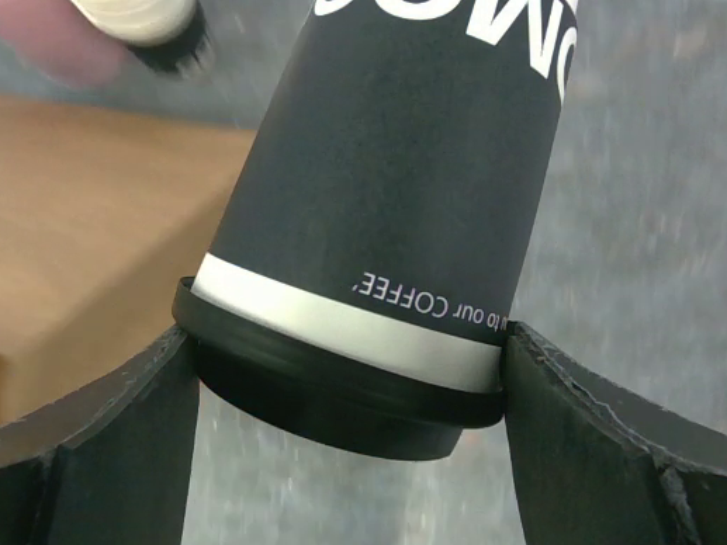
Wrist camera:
### Order the takeout coffee at (401, 152) and pixel (61, 297) by distance to the camera: which is closest? Use a full sentence.
Looking at the takeout coffee at (401, 152) and pixel (61, 297), what sits nearer the lens is the takeout coffee at (401, 152).

### Need to know the nearer one: pixel (470, 131) or pixel (722, 226). Use a full sentence.
Of pixel (470, 131) and pixel (722, 226), the lower depth value goes to pixel (470, 131).

### Which is farther away in this picture, pixel (627, 276) or pixel (158, 357)? Use a full sentence.
Of pixel (627, 276) and pixel (158, 357), the camera is farther from pixel (627, 276).

### Along the viewing direction, how far away is pixel (480, 285)? Use a full sentence.
Measured from the camera, pixel (480, 285) is 128 mm away.

### how far apart the takeout coffee at (401, 152) and the lid at (331, 412)
Use a full sentence.
Between the takeout coffee at (401, 152) and the lid at (331, 412), the distance is 54 mm.

### At what distance from the camera does the lid at (331, 412) appear? Use a full sentence.
The depth of the lid at (331, 412) is 120 mm.

### please estimate depth for pixel (204, 200)
Use a full sentence.
In this image, the depth of pixel (204, 200) is roughly 351 mm.

